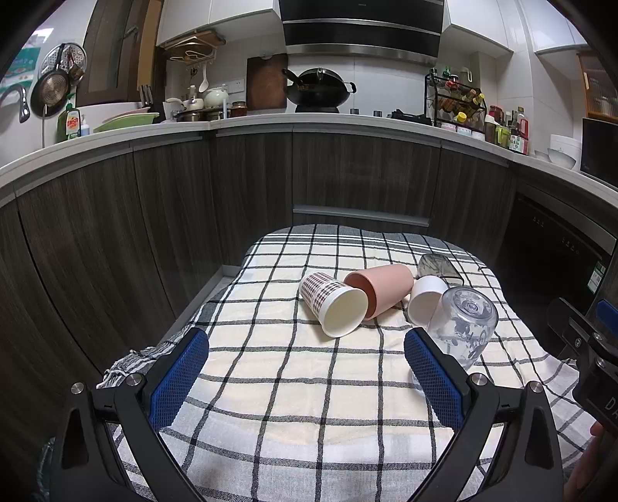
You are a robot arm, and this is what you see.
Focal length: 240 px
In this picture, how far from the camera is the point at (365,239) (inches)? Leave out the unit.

23.7

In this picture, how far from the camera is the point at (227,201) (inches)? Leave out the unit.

40.9

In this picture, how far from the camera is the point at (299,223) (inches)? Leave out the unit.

40.7

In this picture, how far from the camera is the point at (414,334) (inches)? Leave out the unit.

3.9

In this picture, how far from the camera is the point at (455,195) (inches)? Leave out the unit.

32.7

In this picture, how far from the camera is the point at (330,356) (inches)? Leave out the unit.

11.3

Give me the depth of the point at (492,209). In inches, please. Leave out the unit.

31.8

